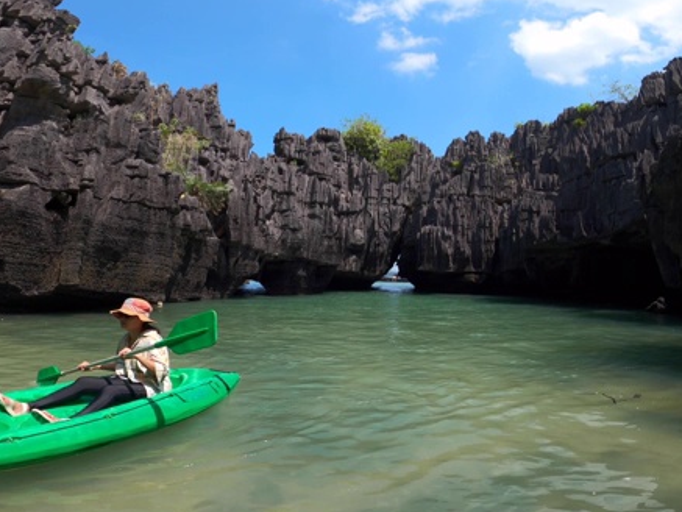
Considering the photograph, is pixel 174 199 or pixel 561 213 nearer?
pixel 174 199

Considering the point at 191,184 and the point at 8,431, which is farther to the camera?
the point at 191,184

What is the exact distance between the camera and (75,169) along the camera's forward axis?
19.4 meters

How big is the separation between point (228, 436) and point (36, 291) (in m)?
14.3

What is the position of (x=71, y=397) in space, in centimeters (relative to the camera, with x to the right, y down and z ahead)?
(-270, 141, 643)

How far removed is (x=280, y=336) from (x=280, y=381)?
5.51 meters

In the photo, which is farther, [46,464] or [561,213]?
[561,213]

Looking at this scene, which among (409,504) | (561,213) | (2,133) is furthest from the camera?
(561,213)

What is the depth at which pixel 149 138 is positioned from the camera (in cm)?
2198

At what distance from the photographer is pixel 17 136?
17979mm

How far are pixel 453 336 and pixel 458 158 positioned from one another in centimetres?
2644

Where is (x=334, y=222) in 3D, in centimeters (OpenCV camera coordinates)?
(-35, -192, 3691)

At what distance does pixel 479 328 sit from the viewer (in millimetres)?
16747

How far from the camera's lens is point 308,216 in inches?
1393

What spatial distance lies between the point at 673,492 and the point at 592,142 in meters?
27.0

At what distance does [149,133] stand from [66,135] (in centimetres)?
314

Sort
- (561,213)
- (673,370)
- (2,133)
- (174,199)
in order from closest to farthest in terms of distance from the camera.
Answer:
(673,370)
(2,133)
(174,199)
(561,213)

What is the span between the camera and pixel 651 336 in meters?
15.2

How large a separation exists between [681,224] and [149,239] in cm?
1588

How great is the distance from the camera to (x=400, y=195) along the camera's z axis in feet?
133

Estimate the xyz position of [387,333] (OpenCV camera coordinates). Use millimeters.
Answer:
(1147, 1891, 15658)

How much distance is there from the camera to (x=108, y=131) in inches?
815

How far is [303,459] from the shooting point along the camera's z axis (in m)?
5.53
